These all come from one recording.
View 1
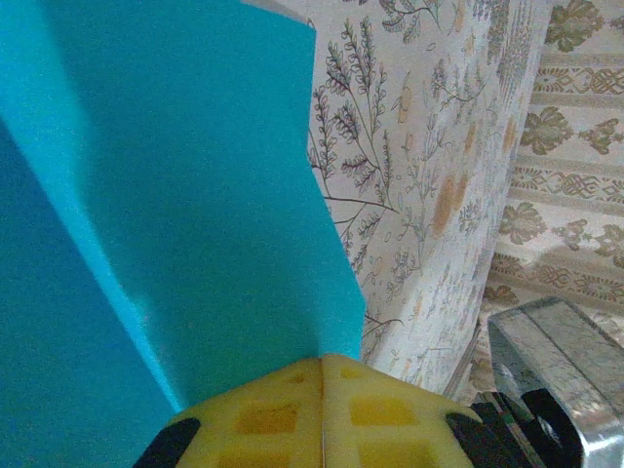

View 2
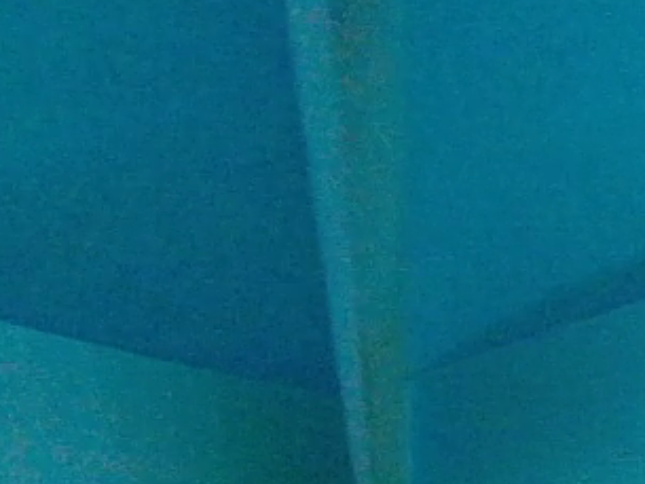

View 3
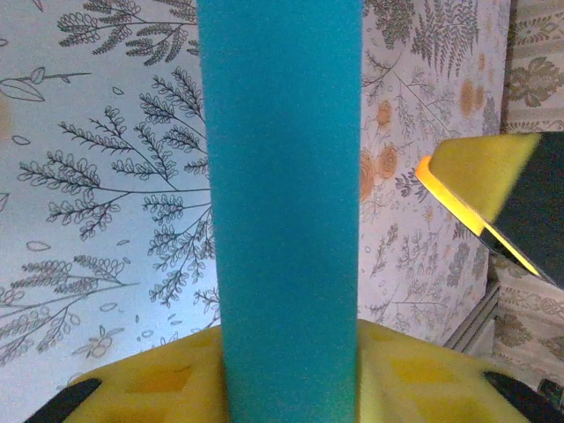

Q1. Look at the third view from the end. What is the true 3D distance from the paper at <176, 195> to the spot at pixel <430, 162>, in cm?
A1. 16.0

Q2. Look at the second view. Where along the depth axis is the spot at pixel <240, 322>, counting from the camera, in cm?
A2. 7.0

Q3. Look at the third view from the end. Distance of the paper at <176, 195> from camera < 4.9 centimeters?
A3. No

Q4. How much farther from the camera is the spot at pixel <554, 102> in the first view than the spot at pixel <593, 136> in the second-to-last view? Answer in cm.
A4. 46.3

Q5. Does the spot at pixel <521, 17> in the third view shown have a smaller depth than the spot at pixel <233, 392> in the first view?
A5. No

